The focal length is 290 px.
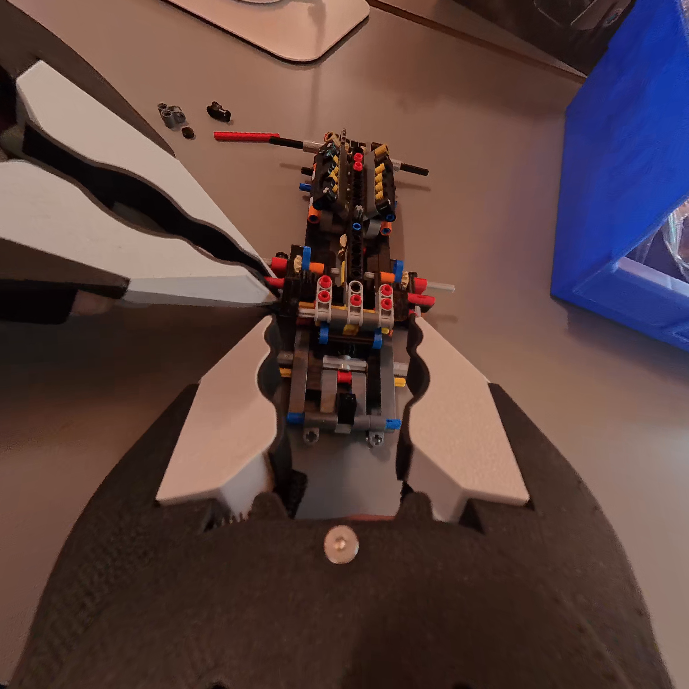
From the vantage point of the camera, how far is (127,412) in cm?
14.1

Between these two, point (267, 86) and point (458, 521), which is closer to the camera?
point (458, 521)

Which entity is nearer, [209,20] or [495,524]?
[495,524]

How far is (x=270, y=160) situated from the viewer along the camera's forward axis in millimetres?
219

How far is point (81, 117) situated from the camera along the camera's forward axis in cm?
9.5

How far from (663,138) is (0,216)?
0.931 feet

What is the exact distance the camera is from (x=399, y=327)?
7.06 inches

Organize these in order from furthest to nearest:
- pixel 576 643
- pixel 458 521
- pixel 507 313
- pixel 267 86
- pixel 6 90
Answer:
pixel 267 86 → pixel 507 313 → pixel 6 90 → pixel 458 521 → pixel 576 643

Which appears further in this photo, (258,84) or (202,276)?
(258,84)

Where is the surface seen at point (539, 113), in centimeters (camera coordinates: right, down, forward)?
(20.7, -24.5, 30.7)

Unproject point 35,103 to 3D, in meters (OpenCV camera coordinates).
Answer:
(-0.093, -0.072, 0.086)

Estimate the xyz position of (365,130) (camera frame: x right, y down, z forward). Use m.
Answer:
(0.018, -0.185, 0.250)

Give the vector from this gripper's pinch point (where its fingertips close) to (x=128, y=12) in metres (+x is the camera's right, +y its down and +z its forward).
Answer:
(-0.192, -0.278, 0.103)

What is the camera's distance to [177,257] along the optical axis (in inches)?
4.17

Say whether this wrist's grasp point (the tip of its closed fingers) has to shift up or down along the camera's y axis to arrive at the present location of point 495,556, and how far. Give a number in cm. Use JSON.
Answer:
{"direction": "down", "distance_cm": 5.0}

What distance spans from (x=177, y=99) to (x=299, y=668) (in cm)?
32.5

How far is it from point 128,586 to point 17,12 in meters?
0.161

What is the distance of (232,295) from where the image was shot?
12.5 centimetres

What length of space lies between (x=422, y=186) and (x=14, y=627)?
326 mm

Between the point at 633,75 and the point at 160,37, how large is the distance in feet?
1.237

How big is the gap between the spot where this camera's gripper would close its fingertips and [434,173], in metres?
0.175

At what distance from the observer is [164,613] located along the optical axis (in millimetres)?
42

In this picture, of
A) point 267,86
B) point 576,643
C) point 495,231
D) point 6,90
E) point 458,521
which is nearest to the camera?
point 576,643

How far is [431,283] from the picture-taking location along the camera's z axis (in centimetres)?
17.0

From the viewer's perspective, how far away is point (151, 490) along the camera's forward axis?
61 millimetres

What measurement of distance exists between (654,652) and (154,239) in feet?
0.493

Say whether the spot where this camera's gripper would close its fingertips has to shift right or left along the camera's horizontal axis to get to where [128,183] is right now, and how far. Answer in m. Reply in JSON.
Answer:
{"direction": "left", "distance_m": 0.079}
